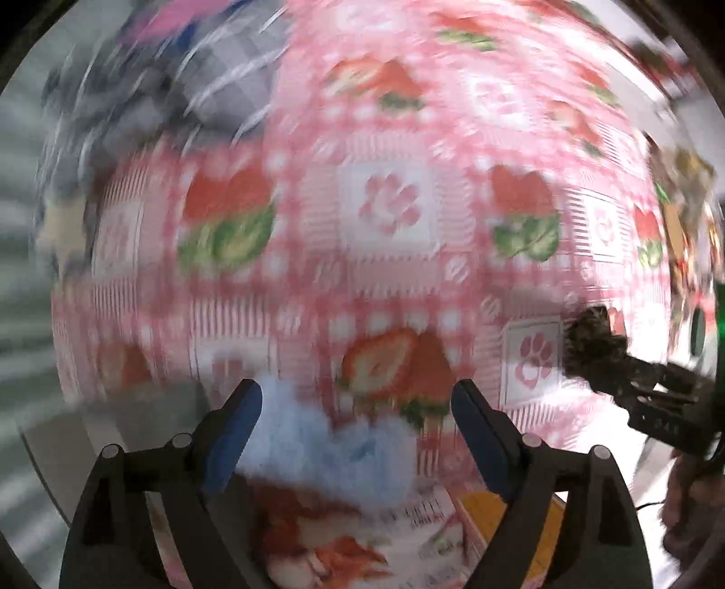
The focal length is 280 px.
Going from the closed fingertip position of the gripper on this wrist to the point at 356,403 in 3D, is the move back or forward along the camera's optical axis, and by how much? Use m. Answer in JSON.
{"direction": "forward", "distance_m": 0.063}

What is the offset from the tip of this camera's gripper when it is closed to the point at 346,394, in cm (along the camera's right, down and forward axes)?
(-0.6, 2.6, 6.2)

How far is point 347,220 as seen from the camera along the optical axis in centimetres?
18.9

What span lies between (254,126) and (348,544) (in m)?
0.330

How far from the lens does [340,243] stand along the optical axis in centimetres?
18.9

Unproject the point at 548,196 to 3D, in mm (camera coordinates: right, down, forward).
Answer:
(178, -103, 196)

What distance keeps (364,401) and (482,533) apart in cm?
13.7

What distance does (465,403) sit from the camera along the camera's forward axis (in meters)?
0.094

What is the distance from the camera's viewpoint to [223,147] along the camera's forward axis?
181 millimetres

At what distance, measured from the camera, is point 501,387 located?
199mm

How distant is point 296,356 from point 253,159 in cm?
15.5

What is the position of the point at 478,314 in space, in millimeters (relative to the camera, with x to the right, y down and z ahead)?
(92, 4, 196)

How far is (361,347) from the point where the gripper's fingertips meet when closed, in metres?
0.063

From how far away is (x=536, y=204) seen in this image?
195mm

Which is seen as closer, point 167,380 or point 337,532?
point 337,532

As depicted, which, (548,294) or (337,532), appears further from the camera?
(548,294)

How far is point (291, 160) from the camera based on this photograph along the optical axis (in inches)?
7.30

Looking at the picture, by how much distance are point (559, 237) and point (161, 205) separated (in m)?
0.348

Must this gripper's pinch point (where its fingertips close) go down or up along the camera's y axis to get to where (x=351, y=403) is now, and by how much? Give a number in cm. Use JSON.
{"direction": "down", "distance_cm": 3.3}

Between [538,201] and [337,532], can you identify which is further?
[538,201]

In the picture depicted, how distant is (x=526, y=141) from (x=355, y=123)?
164mm

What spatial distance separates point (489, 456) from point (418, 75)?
0.948ft

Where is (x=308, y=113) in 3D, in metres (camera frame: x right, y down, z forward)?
(-0.039, -0.160, 0.185)

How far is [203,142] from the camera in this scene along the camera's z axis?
6.98 inches

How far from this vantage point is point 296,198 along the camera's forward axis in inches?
7.34
